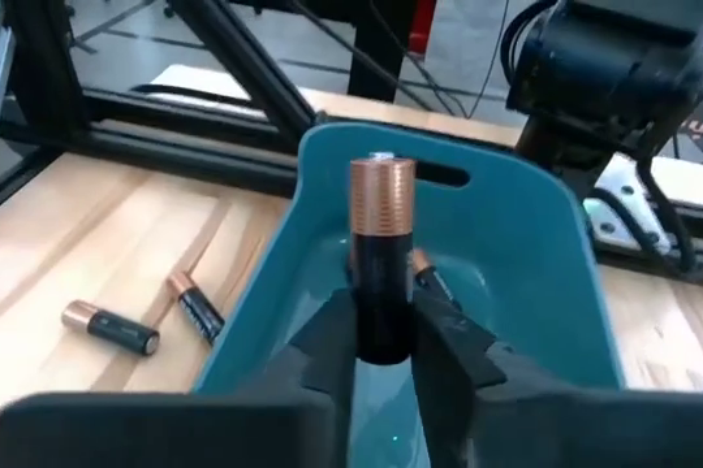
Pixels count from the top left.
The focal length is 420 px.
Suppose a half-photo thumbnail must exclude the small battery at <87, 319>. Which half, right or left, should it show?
right
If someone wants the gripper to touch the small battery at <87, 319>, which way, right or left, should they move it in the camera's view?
left
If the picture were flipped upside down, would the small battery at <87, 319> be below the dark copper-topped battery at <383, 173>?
no
